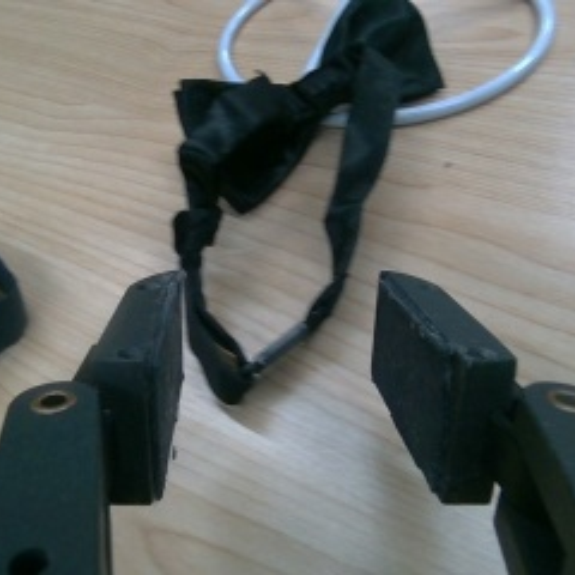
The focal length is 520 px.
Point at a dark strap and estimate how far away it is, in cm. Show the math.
Position in the image: (252, 120)
Opposite edges: (185, 139), (359, 223)
Size in the image = √((359 − 185)² + (223 − 139)²) = 193 px
Physical size ≈ 5.5 cm
Depth = focal length × physical size ÷ size in the image = 520 × 5.5 ÷ 193 = 14.8 cm
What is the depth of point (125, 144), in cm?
21.0
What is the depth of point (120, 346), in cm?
7.4
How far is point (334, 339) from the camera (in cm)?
14.0
